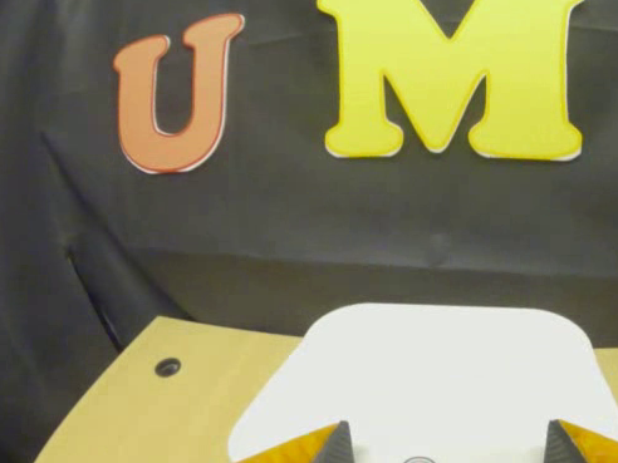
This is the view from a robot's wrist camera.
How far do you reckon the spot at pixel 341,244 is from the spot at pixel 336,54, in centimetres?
Approximately 29.6 centimetres.
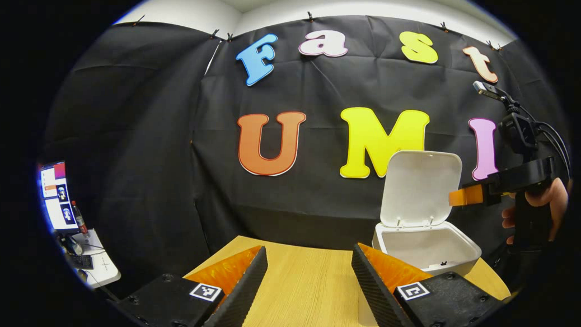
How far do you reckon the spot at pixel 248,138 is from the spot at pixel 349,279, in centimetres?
Approximately 67.8 centimetres.
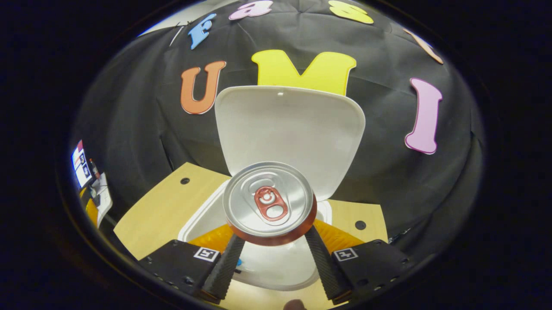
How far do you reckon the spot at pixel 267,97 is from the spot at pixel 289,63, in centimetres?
Approximately 34.9 centimetres.
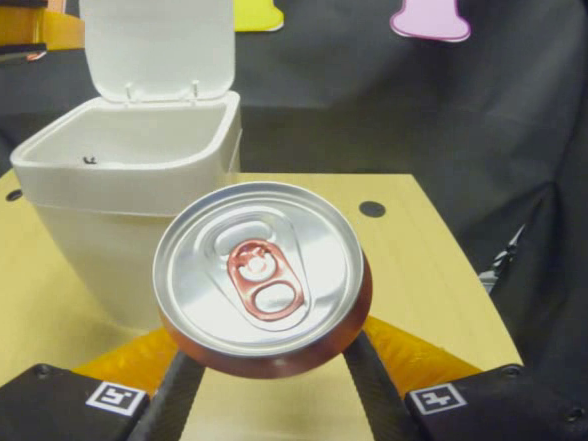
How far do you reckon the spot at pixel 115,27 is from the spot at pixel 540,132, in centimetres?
Approximately 89.1 centimetres.
